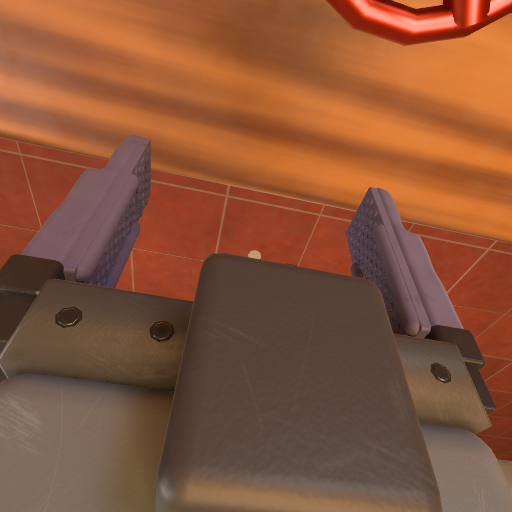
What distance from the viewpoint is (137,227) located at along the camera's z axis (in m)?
0.135

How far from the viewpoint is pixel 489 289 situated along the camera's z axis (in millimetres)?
1564

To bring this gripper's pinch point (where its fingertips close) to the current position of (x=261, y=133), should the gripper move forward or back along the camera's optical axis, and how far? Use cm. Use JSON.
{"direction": "forward", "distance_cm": 14.2}

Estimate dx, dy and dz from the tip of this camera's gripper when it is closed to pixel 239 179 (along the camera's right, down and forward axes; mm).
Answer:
(-17, -44, 175)

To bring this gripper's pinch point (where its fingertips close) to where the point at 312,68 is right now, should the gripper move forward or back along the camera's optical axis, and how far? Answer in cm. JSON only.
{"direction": "forward", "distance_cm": 10.5}

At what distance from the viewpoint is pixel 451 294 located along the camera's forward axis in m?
1.598

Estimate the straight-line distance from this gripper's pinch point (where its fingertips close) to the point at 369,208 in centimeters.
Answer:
5.0

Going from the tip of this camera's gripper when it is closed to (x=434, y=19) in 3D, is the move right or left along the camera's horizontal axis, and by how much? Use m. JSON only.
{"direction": "right", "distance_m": 0.064}

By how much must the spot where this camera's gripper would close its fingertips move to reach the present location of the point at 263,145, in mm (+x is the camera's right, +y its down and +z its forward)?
(6, -68, 149)

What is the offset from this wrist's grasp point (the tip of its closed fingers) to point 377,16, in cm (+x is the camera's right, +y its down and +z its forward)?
(4.3, -5.7, -3.1)

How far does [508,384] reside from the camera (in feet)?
7.149

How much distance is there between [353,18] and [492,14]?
4.9cm

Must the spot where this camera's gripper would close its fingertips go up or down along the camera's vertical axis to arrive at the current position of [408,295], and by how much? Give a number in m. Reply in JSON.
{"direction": "down", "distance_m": 0.042}

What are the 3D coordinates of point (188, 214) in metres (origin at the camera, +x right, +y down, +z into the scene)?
(-0.262, -0.161, 1.330)

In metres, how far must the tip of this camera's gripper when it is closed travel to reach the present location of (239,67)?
0.156

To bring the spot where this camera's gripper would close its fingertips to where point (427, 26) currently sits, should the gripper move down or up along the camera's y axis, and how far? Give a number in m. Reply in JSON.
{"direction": "up", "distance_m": 0.055}

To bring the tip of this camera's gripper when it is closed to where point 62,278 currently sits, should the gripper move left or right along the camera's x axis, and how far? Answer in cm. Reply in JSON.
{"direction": "left", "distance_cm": 5.0}

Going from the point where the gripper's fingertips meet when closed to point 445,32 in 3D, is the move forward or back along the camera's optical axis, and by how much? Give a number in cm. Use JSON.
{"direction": "back", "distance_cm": 2.8}
